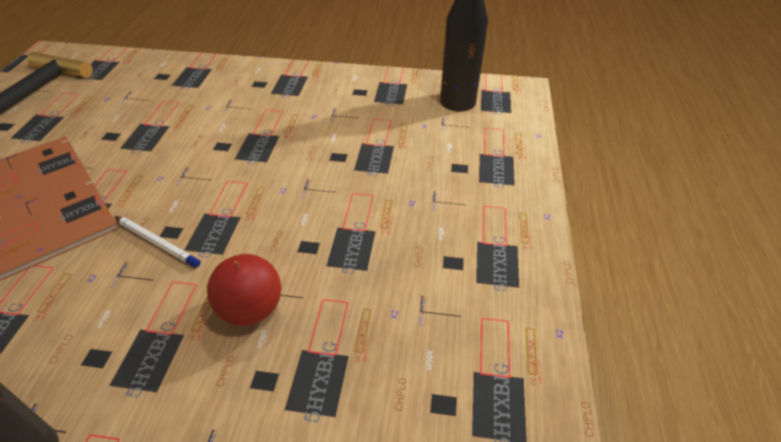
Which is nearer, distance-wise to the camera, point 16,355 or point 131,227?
point 16,355

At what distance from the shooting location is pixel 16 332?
1.753 ft

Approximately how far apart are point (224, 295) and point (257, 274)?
3.6cm

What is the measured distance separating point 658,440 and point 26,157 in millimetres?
1392

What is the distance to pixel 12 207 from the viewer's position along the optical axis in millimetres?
650

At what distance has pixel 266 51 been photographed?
8.310ft

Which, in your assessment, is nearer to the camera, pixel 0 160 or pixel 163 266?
pixel 163 266

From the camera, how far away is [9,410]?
38.9 cm

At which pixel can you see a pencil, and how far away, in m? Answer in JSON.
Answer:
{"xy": [158, 241], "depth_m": 0.610}

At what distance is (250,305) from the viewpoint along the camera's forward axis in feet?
1.642

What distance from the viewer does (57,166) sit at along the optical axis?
2.318 feet

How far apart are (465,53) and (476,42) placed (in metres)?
0.022

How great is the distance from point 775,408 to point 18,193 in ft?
5.378

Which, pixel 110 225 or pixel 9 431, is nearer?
pixel 9 431

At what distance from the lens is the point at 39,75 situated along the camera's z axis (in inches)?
33.44

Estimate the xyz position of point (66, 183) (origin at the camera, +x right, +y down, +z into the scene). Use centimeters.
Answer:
(-42.9, -4.9, 68.2)

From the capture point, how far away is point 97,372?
504 millimetres

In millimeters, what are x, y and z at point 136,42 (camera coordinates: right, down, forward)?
(-1277, -897, 2586)
